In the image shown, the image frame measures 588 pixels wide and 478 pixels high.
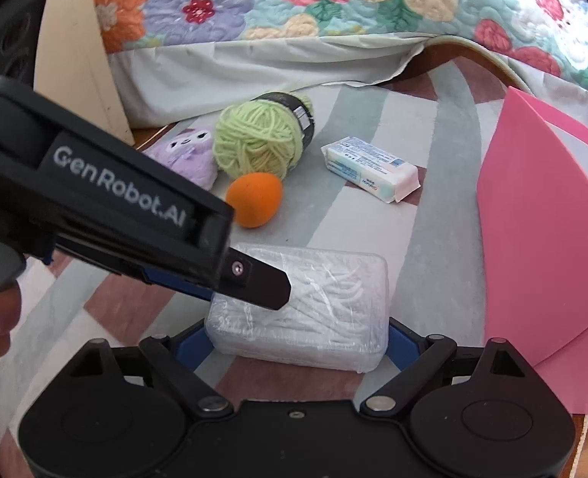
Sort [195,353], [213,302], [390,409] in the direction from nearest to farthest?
[390,409] → [195,353] → [213,302]

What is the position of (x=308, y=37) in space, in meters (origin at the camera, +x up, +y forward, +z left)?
(0.274, 0.314, -0.019)

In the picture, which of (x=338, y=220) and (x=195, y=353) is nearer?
(x=195, y=353)

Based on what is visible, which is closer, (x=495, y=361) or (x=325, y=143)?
(x=495, y=361)

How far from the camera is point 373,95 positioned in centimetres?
33.5

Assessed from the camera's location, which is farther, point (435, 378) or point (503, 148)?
point (503, 148)

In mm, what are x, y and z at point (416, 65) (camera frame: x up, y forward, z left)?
(248, 320, -170)

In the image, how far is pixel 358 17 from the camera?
10.93 inches

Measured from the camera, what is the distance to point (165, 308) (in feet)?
0.570

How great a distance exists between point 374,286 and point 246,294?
59 mm

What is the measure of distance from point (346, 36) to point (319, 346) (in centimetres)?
36.9

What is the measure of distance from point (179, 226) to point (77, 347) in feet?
0.594

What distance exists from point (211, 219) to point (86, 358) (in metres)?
0.060

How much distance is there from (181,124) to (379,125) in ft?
0.953

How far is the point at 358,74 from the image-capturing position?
1.141ft

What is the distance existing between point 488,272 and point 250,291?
0.168 m

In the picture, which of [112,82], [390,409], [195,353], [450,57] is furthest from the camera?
[112,82]

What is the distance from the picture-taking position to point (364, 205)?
0.230 m

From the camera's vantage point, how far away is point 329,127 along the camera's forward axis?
33.0 cm

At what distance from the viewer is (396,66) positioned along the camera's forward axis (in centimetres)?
31.4

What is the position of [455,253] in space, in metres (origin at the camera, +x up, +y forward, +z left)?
(-0.009, 0.188, -0.121)

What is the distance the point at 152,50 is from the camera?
1.075 feet

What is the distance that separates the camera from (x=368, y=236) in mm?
206
